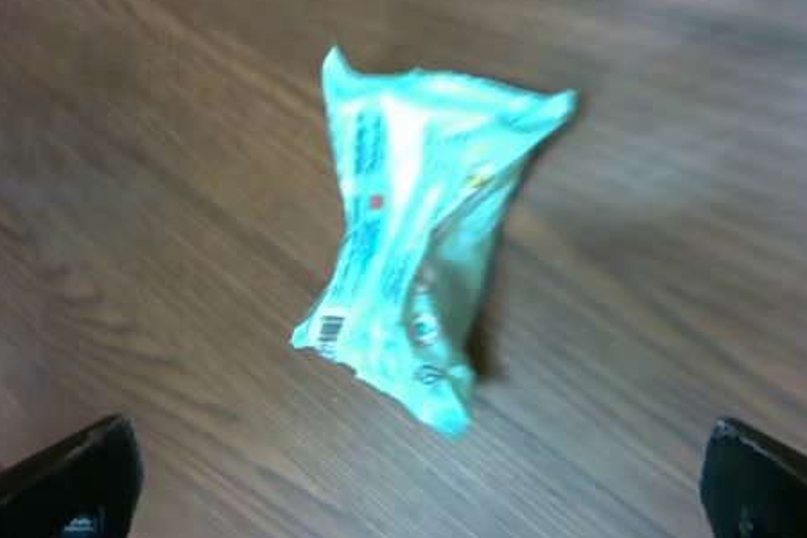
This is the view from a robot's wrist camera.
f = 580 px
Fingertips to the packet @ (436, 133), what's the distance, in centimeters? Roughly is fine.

11

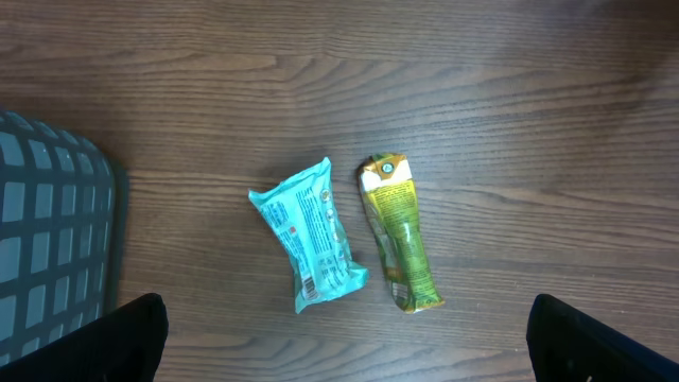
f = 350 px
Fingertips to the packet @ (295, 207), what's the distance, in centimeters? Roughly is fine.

23

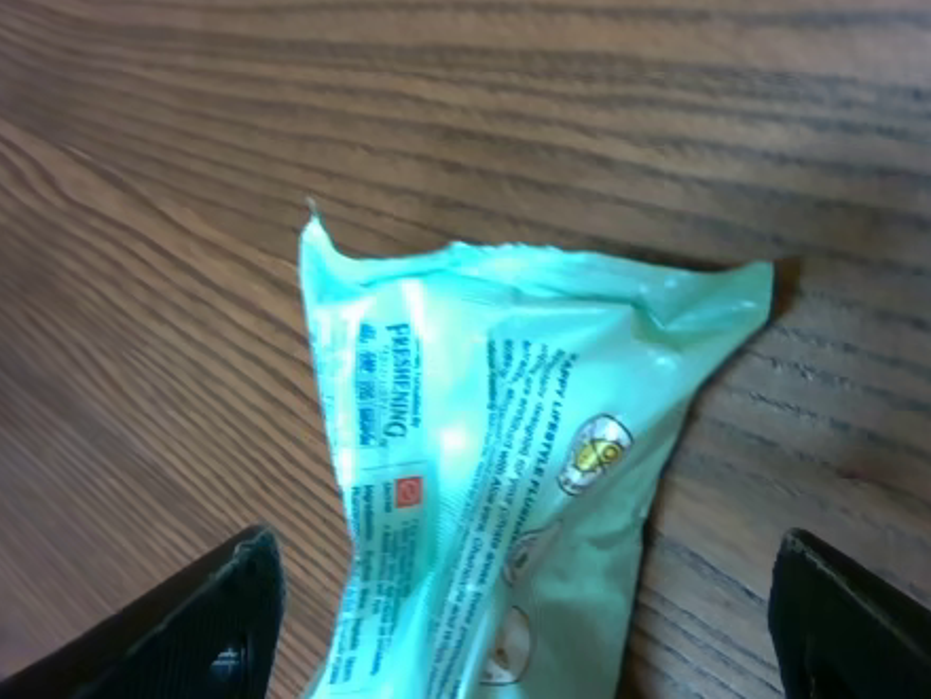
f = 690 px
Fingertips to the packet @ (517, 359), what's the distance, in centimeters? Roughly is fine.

3

